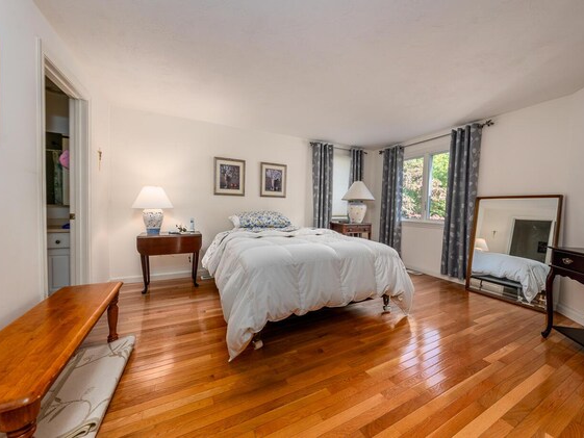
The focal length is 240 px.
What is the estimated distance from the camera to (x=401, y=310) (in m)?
2.41

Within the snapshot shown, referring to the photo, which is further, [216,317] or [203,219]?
[203,219]

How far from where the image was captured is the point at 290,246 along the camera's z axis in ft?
6.81

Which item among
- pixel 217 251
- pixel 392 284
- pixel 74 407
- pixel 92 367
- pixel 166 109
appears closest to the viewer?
pixel 74 407

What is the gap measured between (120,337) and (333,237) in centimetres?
201

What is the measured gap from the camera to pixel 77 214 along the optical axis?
7.61 feet

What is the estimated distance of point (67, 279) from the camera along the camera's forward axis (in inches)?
100

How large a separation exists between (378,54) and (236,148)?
2.45 m

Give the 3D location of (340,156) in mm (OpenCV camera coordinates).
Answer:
(960, -1197, 4605)

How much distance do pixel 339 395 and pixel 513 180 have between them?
314cm

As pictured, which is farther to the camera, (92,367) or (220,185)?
(220,185)

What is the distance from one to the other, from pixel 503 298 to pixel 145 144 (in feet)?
15.7

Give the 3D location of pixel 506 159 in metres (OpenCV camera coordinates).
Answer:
(2.64, -0.73, 2.81)

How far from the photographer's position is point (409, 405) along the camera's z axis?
1.25 meters

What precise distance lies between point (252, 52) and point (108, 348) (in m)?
2.38

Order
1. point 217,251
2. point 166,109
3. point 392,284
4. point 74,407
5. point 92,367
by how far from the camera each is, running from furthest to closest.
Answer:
1. point 166,109
2. point 217,251
3. point 392,284
4. point 92,367
5. point 74,407

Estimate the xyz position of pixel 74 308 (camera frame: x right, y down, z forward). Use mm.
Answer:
(-1192, 494, 1430)

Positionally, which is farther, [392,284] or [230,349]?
[392,284]

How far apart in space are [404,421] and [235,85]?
9.46ft

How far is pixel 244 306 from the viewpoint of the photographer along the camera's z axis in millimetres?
1645

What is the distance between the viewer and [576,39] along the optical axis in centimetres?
154

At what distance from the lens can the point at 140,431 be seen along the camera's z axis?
1.15 m

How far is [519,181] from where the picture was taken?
2699 millimetres
